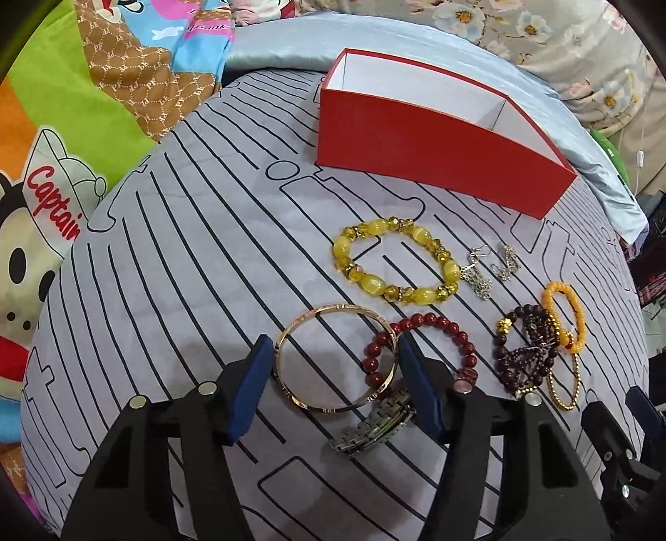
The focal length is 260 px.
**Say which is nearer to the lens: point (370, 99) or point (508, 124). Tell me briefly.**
From the camera's viewpoint, the closer of point (370, 99) and point (508, 124) is point (370, 99).

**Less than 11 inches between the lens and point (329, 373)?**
yes

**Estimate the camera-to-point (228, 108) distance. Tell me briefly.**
The distance from the camera to point (228, 108) is 9.2 inches.

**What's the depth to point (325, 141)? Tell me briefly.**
The distance between the lens and point (325, 141) is 6.7 inches.

